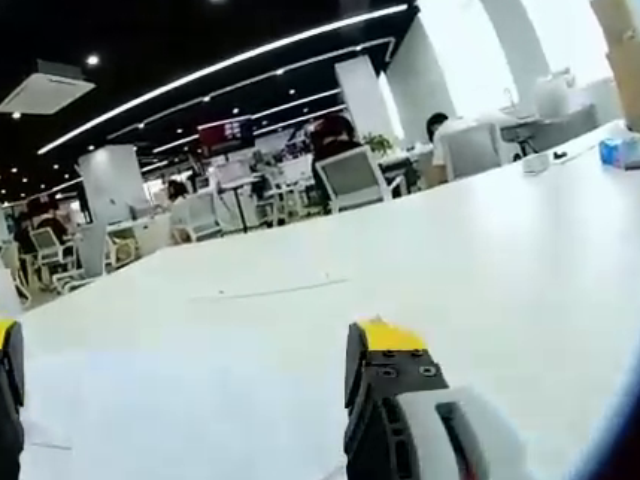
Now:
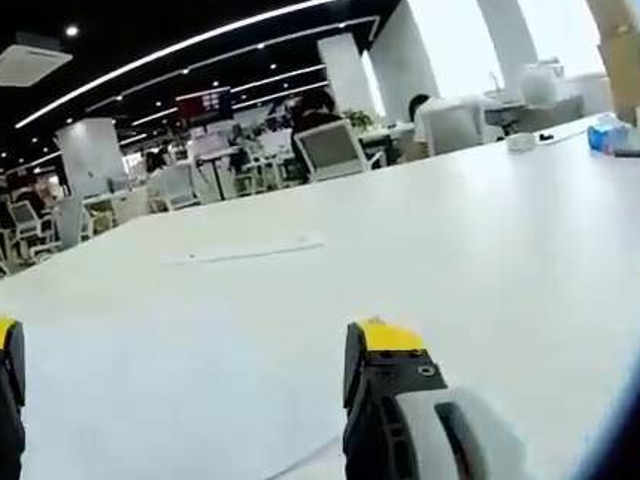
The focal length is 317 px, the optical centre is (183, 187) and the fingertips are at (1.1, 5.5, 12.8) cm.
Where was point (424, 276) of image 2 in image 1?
[440, 306]
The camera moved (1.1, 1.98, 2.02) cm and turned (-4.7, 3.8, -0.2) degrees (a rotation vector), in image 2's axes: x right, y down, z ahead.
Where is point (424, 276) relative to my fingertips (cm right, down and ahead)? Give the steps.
Same point in image 1: (440, 306)
Lens distortion: too large to triangulate
Depth: about 24.2 cm
Right of the camera: about 24.3 cm
Down from the camera: about 9.0 cm
Offset = (right, down, depth) - fingertips = (24.3, 9.0, 24.2) - (1.1, 5.5, 12.8) = (23.2, 3.5, 11.4) cm
Would the fingertips close on that exact spot? no
